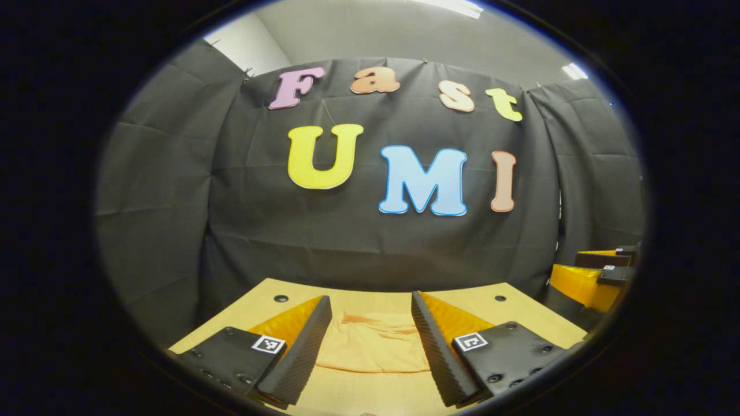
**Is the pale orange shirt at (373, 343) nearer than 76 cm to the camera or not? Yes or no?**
Yes

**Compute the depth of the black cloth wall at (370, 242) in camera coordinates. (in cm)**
73.9 cm

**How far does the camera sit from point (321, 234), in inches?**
29.2 in

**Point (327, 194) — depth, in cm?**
74.5 cm

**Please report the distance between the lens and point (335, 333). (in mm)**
405 mm

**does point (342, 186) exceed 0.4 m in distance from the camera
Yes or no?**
Yes

